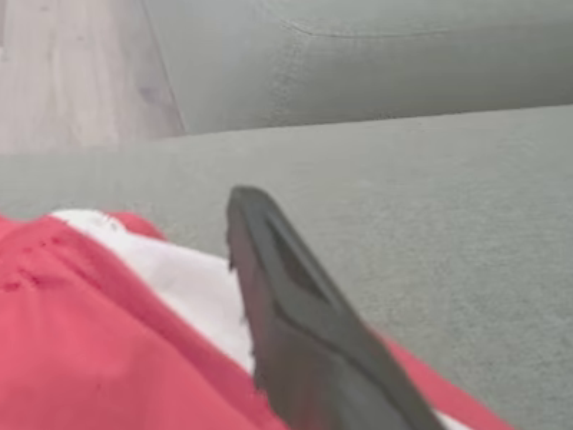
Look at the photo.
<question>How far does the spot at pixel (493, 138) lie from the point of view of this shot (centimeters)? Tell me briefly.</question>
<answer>Maybe 46.0 cm.</answer>
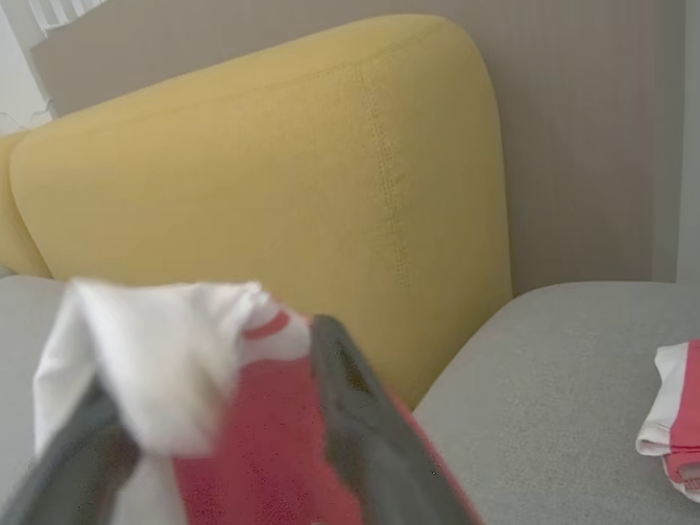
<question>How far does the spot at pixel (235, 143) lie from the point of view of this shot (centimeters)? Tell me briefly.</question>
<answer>Maybe 67.4 cm.</answer>
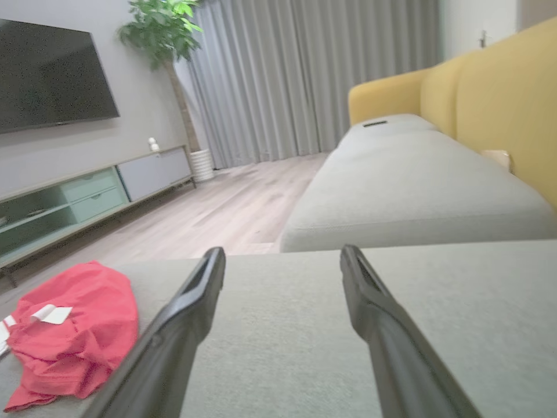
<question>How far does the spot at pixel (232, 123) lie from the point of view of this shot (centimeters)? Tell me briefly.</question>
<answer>Maybe 407.1 cm.</answer>
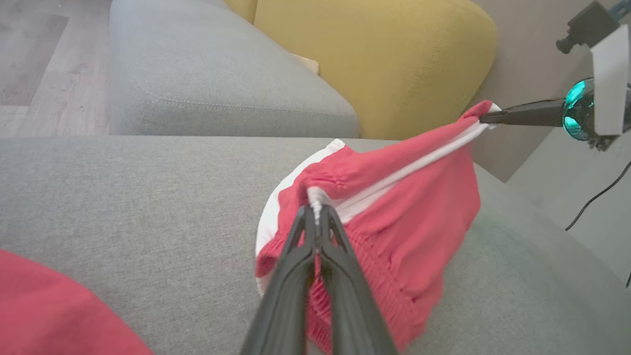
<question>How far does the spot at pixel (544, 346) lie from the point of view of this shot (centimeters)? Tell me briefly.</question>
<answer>Maybe 22.1 cm.</answer>
